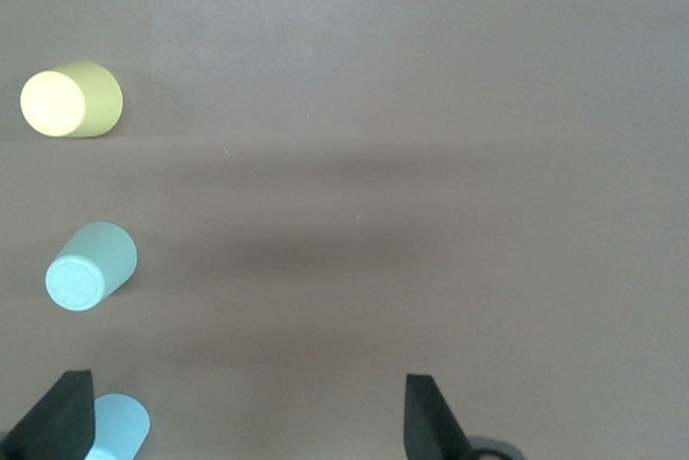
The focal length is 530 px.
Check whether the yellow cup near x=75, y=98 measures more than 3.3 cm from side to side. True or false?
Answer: True
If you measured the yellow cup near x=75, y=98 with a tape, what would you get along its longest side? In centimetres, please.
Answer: 9.7 cm
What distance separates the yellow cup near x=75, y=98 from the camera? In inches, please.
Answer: 18.0 in
